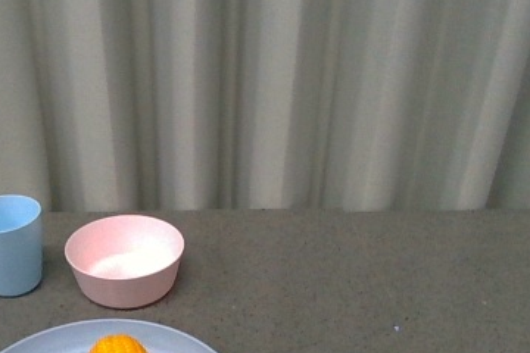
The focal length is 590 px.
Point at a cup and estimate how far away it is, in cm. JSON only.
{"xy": [3, 250], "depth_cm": 55.3}
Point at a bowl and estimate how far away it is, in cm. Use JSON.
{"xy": [124, 258], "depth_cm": 63.9}
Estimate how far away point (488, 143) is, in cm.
69.9
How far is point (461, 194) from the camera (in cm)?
73.8
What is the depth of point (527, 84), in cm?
68.8
